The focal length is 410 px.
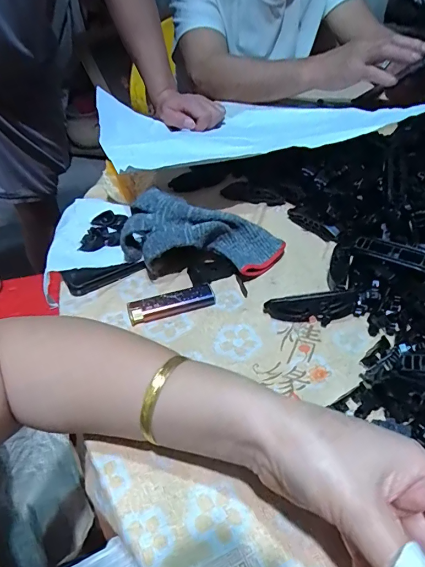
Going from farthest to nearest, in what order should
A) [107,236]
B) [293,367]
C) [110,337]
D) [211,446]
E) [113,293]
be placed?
1. [107,236]
2. [113,293]
3. [293,367]
4. [110,337]
5. [211,446]

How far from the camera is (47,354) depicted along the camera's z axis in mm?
281

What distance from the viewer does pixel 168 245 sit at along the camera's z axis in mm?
388

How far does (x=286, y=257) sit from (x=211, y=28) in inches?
26.07

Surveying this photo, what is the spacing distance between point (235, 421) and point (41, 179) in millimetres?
1032

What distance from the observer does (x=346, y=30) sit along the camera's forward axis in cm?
98.9

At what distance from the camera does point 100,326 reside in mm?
291

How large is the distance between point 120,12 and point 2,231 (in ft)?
5.225

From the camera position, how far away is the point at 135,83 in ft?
4.675

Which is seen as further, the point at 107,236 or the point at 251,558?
the point at 107,236

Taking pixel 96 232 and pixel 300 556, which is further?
pixel 96 232

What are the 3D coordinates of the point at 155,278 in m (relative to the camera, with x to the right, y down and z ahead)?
(-0.058, -0.005, 0.422)

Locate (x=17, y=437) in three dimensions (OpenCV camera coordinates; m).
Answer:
(-0.288, 0.228, 0.610)

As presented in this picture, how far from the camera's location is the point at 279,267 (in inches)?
17.00

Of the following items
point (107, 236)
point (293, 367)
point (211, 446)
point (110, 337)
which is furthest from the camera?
point (107, 236)

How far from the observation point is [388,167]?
17.06 inches

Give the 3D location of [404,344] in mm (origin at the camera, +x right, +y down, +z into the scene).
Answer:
(158, 50, 341)

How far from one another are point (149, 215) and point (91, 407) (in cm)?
20.8

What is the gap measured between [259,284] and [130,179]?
210 mm

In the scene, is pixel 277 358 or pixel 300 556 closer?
pixel 300 556

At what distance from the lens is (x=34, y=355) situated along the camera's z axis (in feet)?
0.924

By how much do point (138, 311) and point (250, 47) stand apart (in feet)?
2.892

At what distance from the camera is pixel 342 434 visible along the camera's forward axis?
0.197m
